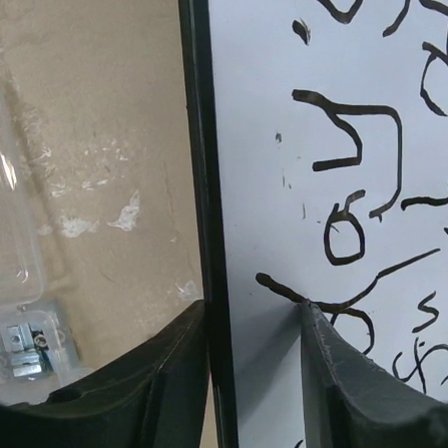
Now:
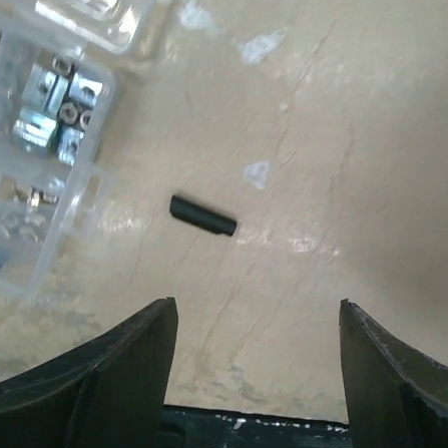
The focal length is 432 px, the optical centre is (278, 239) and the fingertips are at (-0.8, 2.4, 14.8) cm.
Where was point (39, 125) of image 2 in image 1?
[28, 362]
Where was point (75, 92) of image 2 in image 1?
[36, 326]
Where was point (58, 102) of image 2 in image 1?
[30, 339]
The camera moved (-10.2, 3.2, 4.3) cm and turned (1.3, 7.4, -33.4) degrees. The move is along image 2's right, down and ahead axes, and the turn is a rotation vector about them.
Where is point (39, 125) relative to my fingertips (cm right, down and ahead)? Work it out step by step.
Same point in image 1: (28, 362)
Lens distortion: small
Corrected for the turn = (28, 362) rotated by (-1.3, -7.4, 33.4) degrees = (-85, 193)
Disparity in x = -85 - 39 = -124 px
Pixels from centre = -85 - 278 = -363 px
Depth = (focal length * move right - pixels from centre * move ahead) / disparity = (432 * (-10.2) - (-363) * 4.3) / (-124) = (-4406.4 - (-1560.9)) / (-124) = -2845.5 / (-124) = 22.9 cm
Right of the camera: about -12.8 cm
Down from the camera: about -6.1 cm
From the fingertips = (right, down, depth) - fingertips = (-12.8, -6.1, 22.9) - (-0.8, 2.4, 14.8) = (-12.0, -8.5, 8.1) cm
Would closing now pinch that exact spot? no
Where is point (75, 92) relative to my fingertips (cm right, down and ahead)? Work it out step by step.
Same point in image 1: (36, 326)
Lens distortion: small
Corrected for the turn = (36, 326) rotated by (-1.3, -7.4, 33.4) degrees = (-53, 166)
Disparity in x = -53 - 75 = -128 px
Pixels from centre = -53 - 278 = -331 px
Depth = (focal length * move right - pixels from centre * move ahead) / disparity = (432 * (-10.2) - (-331) * 4.3) / (-128) = (-4406.4 - (-1423.3)) / (-128) = -2983.1 / (-128) = 23.3 cm
Right of the camera = (x - centre x) * depth / focal length = (75 - 278) * 23.3 / 432 = -10.9 cm
Down from the camera = (y - centre y) * depth / focal length = (92 - 239) * 23.3 / 432 = -7.9 cm
From the fingertips = (right, down, depth) - fingertips = (-10.9, -7.9, 23.3) - (-0.8, 2.4, 14.8) = (-10.1, -10.3, 8.5) cm
Would closing now pinch that exact spot? no
